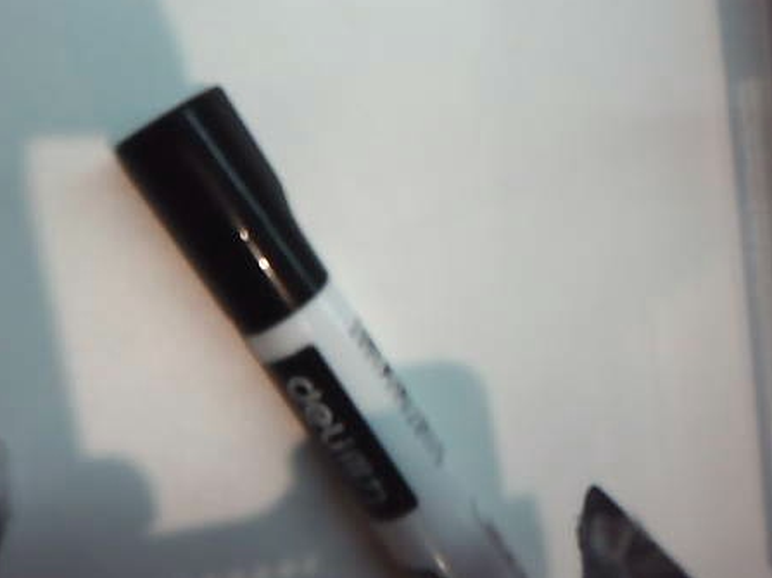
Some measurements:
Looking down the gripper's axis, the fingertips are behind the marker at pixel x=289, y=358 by 0.018 m.
